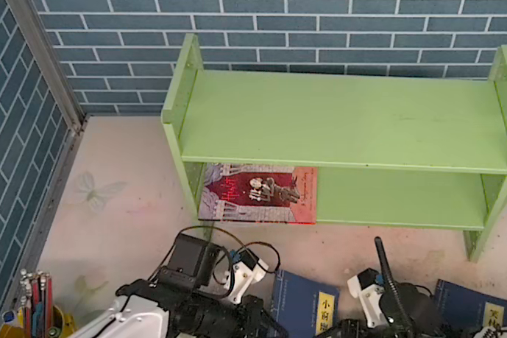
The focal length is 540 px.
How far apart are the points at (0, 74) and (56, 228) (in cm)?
31.1
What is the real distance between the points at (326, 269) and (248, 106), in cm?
33.6
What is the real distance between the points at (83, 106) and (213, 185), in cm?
51.8
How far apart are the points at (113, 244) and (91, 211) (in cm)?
9.7
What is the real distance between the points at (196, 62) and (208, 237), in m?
0.333
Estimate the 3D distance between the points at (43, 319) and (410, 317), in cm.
54.1
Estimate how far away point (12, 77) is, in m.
1.035
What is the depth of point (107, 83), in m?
1.226
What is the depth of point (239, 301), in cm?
78.3
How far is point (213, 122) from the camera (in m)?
0.852
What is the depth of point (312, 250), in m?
1.018
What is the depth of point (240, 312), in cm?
77.0
